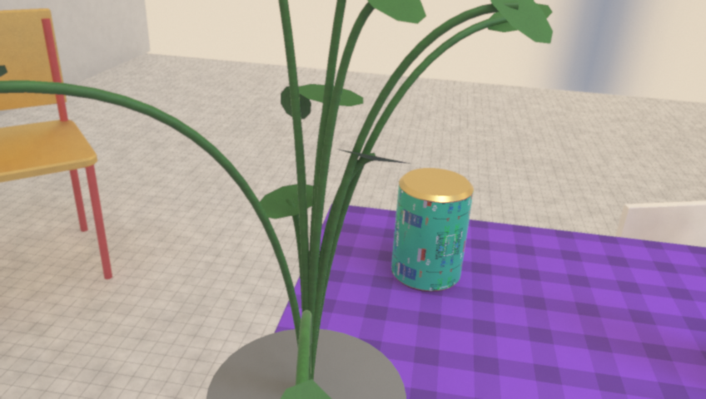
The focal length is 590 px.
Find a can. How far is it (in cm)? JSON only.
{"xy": [430, 229], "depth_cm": 56.8}
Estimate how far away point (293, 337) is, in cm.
38.1
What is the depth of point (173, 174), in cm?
285.1
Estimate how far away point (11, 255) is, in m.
2.170
